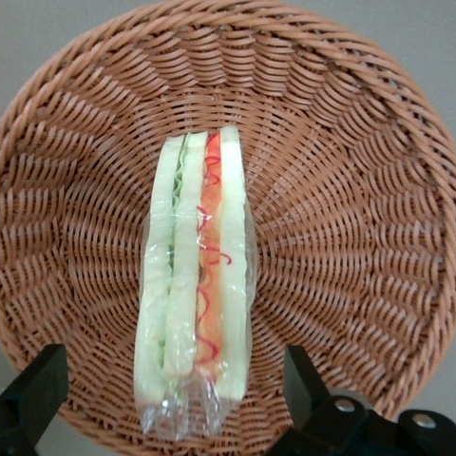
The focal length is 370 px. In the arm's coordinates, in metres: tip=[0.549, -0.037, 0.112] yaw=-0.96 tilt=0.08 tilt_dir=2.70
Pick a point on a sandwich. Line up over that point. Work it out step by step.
Sandwich: at (196, 286)
Spot straight below the gripper: (178, 350)
Error right in the image ≈ 0.007 m
Error up in the image ≈ 0.028 m
Image right, in the arm's axes = (cos(yaw), sin(yaw)) = (cos(-0.96), sin(-0.96)) = (0.574, -0.819)
Image up, in the arm's axes = (-sin(yaw), cos(yaw)) = (0.819, 0.574)
Move = error right * image right + error up * image up = 0.007 * (0.574, -0.819) + 0.028 * (0.819, 0.574) = (0.027, 0.010) m
Target = tip + move = (0.549, -0.037) + (0.027, 0.010) = (0.576, -0.027) m
Length of the move = sqrt(0.027^2 + 0.010^2) = 0.029 m
Lined up before the move (within 0.02 m)? 0.029 >= 0.02, so no
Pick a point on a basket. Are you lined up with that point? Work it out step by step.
Basket: at (374, 190)
Spot straight below the gripper: (178, 350)
Error right in the image ≈ 0.117 m
Error up in the image ≈ 0.062 m
Image right, in the arm's axes = (cos(yaw), sin(yaw)) = (cos(-0.96), sin(-0.96)) = (0.574, -0.819)
Image up, in the arm's axes = (-sin(yaw), cos(yaw)) = (0.819, 0.574)
Move = error right * image right + error up * image up = 0.117 * (0.574, -0.819) + 0.062 * (0.819, 0.574) = (0.118, -0.060) m
Target = tip + move = (0.549, -0.037) + (0.118, -0.060) = (0.667, -0.097) m
Length of the move = sqrt(0.118^2 + (-0.060)^2) = 0.132 m
Lined up (within 0.02 m)? 0.132 >= 0.02, so no
